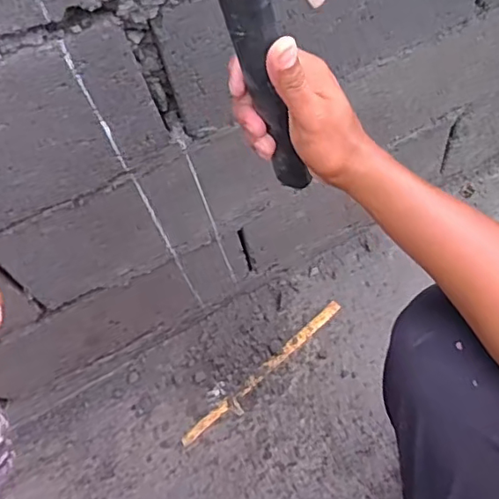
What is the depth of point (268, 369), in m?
0.933
